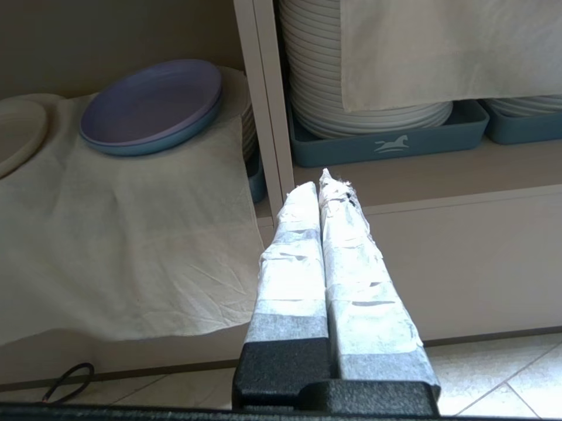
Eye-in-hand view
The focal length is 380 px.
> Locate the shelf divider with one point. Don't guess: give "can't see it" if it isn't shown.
263,117
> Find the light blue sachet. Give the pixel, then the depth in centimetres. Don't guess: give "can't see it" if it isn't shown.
can't see it
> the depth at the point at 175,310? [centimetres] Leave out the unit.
49.3
